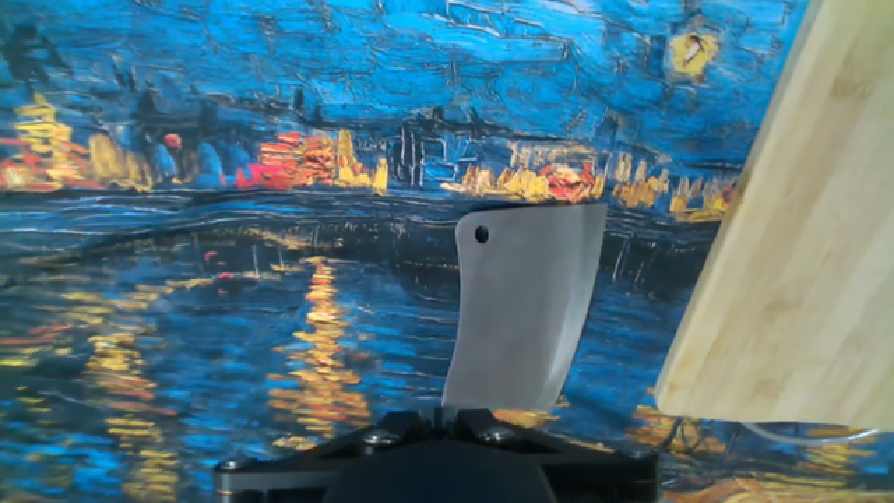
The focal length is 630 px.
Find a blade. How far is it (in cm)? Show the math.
Position in the image: (528, 246)
Endpoints: (461, 300), (587, 310)
Size in the image = √((587 - 461)² + (310 - 300)²) = 126 px
True size ≈ 8.1 cm
Distance = focal length × true size / size in the image = 630 × 8.1 / 126 = 40.5 cm
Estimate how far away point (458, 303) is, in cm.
40.1
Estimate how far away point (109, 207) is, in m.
0.357
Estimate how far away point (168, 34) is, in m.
0.301
